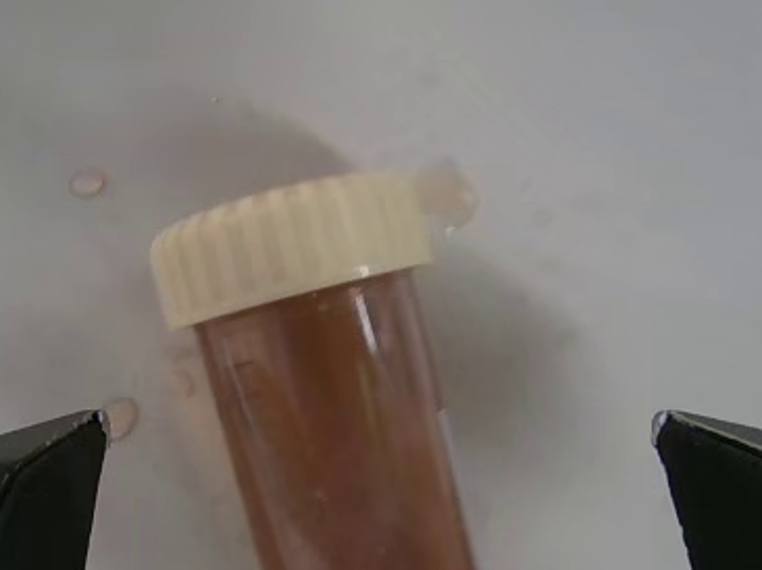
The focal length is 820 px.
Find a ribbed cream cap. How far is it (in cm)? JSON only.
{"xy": [269, 246], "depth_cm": 9.8}
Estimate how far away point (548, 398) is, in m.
0.13
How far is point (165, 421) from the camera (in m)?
0.12
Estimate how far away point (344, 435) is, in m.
0.10
